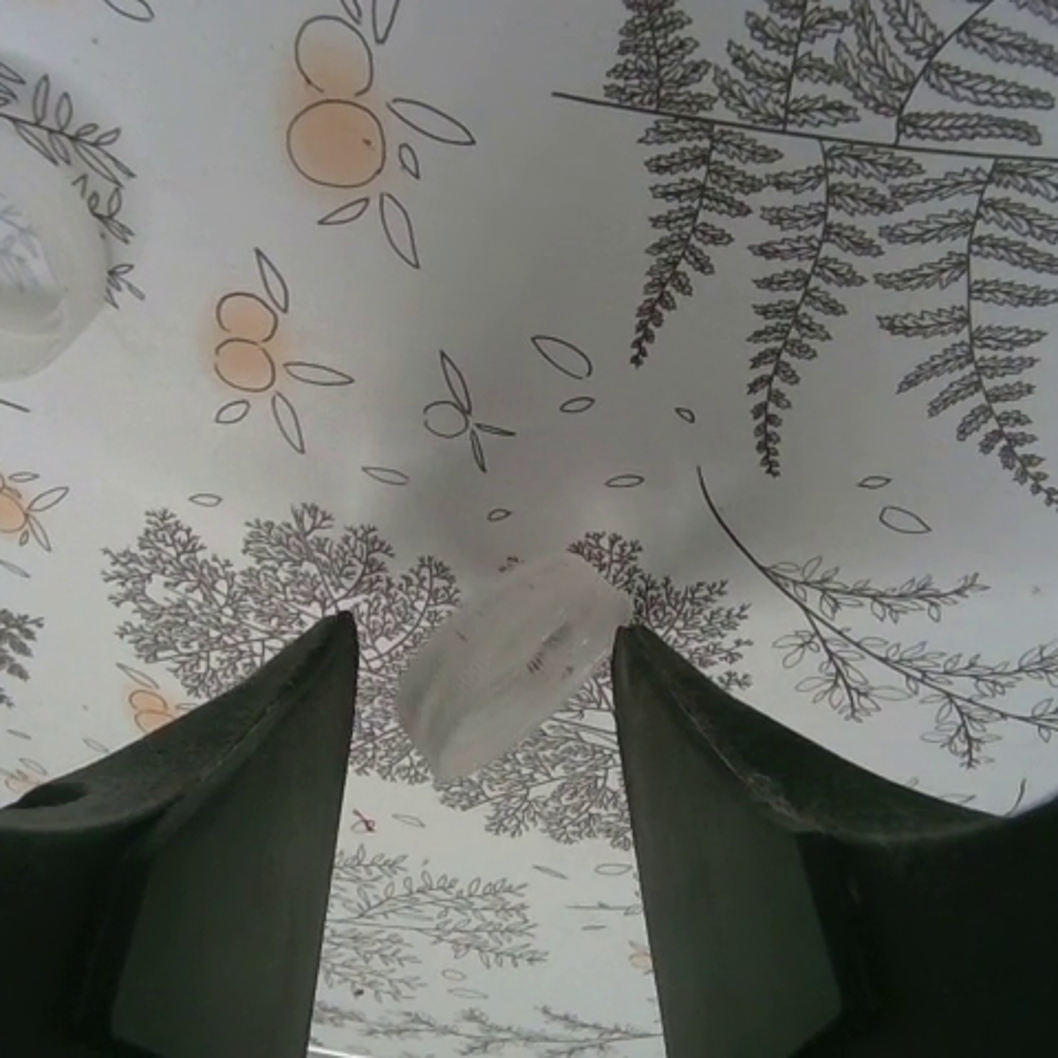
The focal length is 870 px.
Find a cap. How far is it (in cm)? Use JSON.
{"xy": [512, 664], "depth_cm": 14.6}
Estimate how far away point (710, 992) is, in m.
0.082
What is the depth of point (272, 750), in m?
0.091
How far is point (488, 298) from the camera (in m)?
0.121
